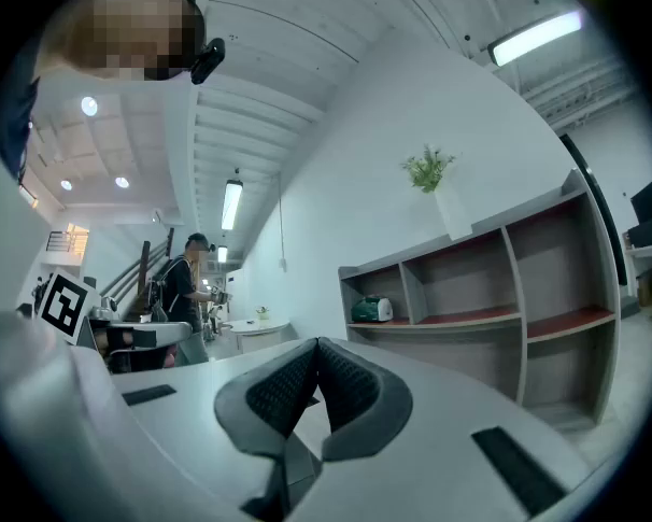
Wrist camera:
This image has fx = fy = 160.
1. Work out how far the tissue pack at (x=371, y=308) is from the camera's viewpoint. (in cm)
about 61.8 cm
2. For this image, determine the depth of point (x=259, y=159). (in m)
about 1.700 m
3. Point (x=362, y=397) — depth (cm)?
about 6.8 cm
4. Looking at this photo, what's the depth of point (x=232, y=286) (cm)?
about 369.9 cm
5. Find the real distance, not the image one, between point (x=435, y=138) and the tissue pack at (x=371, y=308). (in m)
about 0.740 m
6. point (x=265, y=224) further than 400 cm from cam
no
